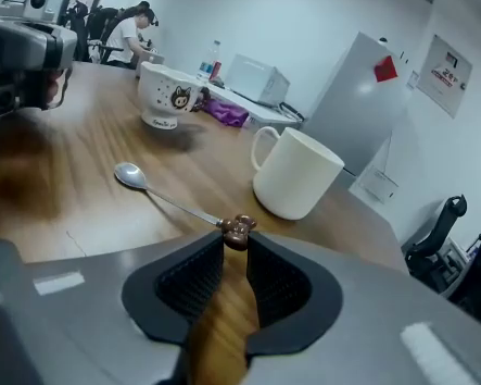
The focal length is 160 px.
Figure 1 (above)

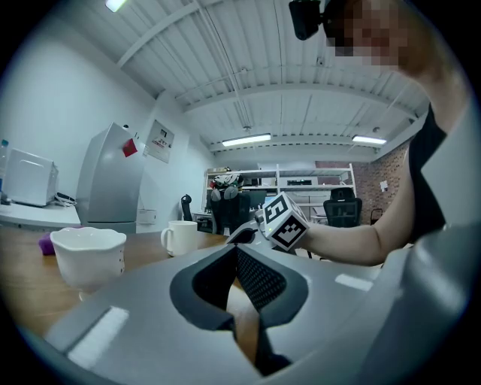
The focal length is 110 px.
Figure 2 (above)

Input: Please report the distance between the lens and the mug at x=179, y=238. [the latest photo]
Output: 25.4 cm.
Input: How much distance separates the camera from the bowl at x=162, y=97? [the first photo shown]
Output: 18.4 cm.
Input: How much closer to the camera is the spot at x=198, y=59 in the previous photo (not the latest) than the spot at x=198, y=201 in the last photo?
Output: 101.5 cm.
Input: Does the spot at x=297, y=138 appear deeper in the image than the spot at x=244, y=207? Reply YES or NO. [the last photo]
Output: YES.
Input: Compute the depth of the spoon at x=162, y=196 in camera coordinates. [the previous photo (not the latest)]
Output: 13.9 cm.
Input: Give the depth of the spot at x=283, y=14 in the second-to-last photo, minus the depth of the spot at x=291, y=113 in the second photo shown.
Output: -96.7 cm.
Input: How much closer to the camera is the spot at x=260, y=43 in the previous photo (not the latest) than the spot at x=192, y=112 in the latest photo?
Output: 61.8 cm.
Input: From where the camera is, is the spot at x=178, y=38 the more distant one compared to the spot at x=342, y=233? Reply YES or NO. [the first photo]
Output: YES.
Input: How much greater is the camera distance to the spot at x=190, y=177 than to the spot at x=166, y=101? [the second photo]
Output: 92.1 cm.
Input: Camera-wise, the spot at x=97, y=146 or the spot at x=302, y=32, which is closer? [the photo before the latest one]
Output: The spot at x=97, y=146.
